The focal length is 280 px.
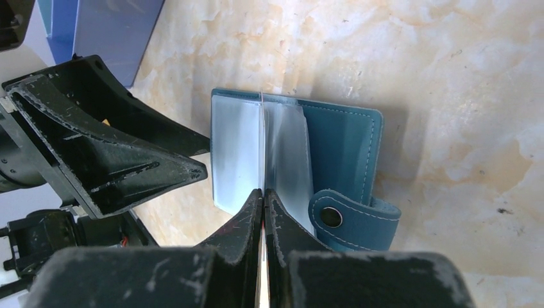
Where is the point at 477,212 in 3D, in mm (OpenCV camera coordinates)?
(88, 24, 117)

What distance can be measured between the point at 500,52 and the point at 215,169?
19.1cm

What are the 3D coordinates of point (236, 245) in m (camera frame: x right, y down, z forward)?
(-0.010, 0.024, 0.076)

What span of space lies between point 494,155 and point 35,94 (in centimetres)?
23.2

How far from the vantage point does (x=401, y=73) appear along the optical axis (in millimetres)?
130

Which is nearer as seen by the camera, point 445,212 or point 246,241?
point 246,241

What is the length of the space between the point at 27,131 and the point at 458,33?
23.8cm

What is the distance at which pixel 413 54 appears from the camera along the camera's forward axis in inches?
4.91

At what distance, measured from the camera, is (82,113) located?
0.177 m

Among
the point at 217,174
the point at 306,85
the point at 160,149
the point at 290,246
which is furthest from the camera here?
the point at 217,174

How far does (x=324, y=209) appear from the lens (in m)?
0.141

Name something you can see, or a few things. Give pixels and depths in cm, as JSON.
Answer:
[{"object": "teal card holder", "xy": [340, 147], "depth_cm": 15.2}]

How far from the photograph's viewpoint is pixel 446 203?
0.125 m

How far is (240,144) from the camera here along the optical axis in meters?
0.204

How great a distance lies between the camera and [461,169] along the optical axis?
0.389ft

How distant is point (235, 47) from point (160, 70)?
0.136 m

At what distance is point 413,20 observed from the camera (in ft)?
0.401

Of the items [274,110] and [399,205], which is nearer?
[399,205]
